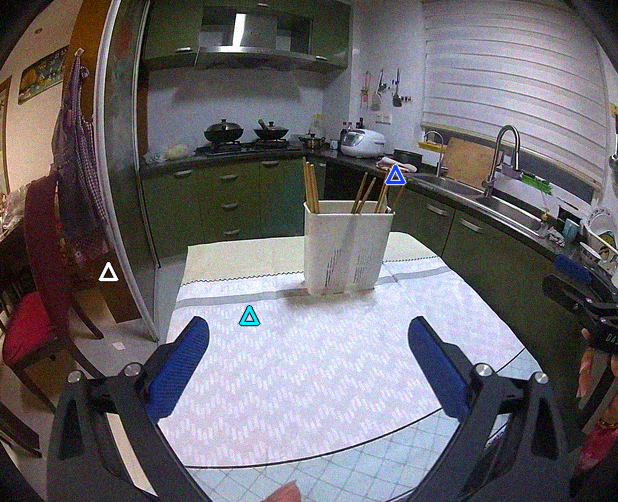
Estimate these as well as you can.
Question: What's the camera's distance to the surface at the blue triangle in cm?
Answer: approx. 114.4 cm

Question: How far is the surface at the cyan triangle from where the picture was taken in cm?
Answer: approx. 37.7 cm

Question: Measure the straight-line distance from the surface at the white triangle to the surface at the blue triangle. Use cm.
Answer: approx. 160.0 cm

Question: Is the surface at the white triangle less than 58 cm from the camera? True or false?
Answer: false

